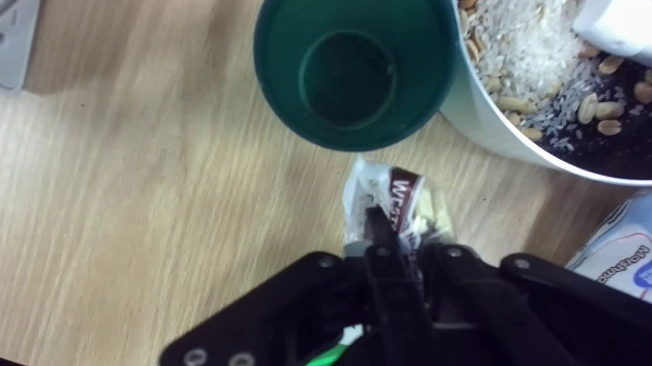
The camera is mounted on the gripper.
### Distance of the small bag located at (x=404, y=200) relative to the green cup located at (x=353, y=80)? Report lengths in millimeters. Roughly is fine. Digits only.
91

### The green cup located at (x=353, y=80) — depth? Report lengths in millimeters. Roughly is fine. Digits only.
217

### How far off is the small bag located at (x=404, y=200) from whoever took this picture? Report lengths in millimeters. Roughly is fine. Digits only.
152

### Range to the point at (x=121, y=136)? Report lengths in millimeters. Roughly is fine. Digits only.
231

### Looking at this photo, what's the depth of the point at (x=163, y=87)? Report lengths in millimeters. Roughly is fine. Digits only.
226

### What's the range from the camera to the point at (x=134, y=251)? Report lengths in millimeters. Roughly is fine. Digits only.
243

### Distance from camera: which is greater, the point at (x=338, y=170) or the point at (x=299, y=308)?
point at (x=338, y=170)

